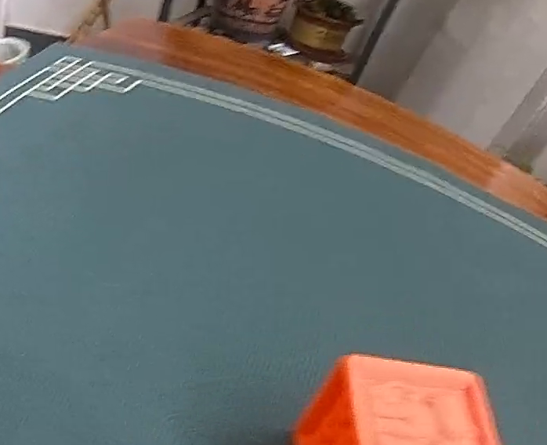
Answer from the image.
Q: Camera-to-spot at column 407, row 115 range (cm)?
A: 46.6 cm
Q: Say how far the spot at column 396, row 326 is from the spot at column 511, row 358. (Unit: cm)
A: 7.4 cm
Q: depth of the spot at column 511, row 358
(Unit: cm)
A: 23.5 cm
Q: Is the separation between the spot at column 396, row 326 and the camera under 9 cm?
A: no
